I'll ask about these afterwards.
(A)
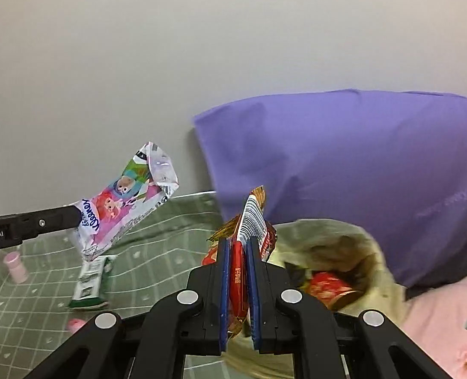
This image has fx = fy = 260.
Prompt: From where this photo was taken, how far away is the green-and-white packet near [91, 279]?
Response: The camera is 43.8 cm from the green-and-white packet near [91, 279].

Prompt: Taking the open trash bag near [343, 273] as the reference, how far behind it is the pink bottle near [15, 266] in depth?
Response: by 12.5 cm

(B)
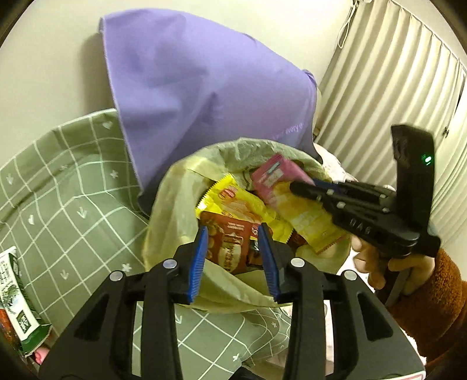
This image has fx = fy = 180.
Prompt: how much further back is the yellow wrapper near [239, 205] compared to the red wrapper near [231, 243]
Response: Roughly 3.2 cm.

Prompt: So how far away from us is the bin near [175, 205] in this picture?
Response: Approximately 17.2 cm.

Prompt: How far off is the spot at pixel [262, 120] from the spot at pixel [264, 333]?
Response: 44.4 cm

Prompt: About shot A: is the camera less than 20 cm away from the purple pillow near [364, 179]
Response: No.

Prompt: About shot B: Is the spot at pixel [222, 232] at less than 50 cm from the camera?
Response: Yes.

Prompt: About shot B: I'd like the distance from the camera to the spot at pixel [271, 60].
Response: Approximately 38.5 cm.

